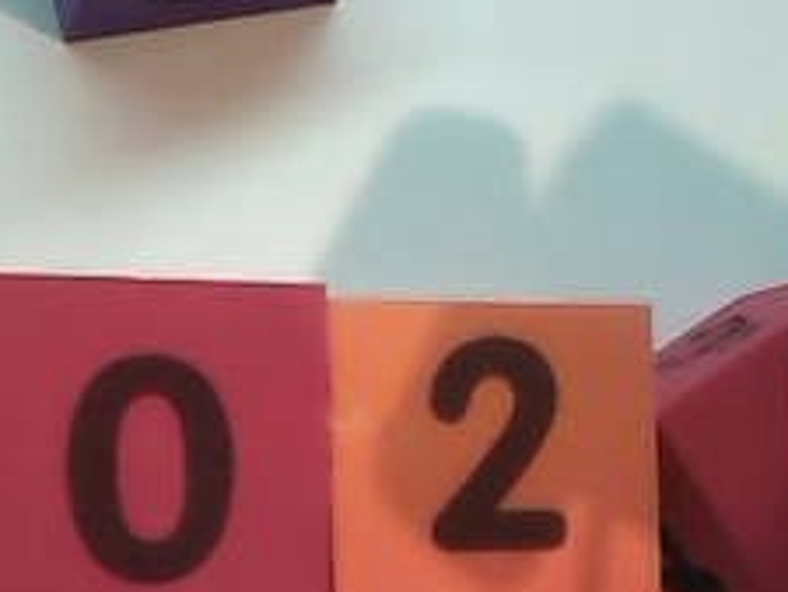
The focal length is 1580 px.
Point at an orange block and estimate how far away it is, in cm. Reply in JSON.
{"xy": [492, 422], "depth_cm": 23.2}
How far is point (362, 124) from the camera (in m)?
0.285
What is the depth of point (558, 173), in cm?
29.4
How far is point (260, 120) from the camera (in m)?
0.280
